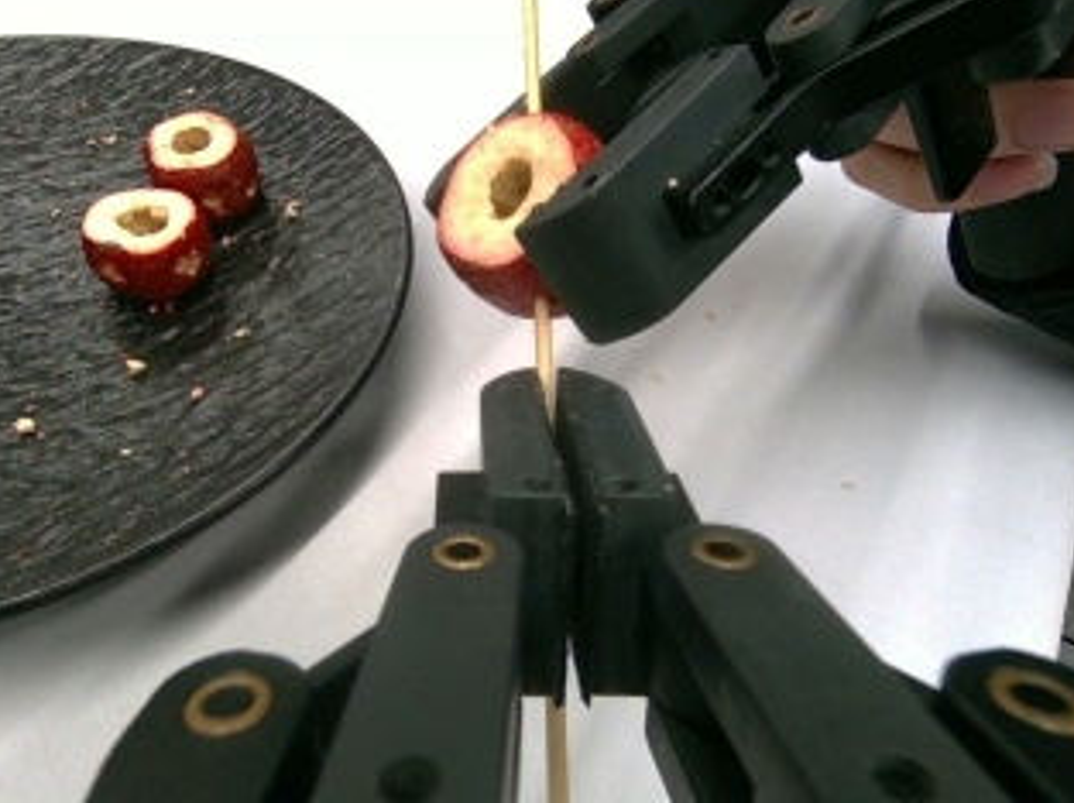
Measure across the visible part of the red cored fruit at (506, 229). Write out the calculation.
Physical size ≈ 2.6 cm
Edge pixels: (490, 302), (533, 115)
Apparent size = √((533 − 490)² + (302 − 115)²) = 192 px
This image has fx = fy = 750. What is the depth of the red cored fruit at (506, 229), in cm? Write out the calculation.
Distance = focal length × physical size ÷ apparent size = 750 × 2.6 ÷ 192 = 10.2 cm
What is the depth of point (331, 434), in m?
0.18
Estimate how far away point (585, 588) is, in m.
0.08
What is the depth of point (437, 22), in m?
0.33
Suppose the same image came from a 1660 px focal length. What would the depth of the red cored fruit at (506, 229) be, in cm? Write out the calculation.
Distance = focal length × physical size ÷ apparent size = 1660 × 2.6 ÷ 192 = 22.5 cm
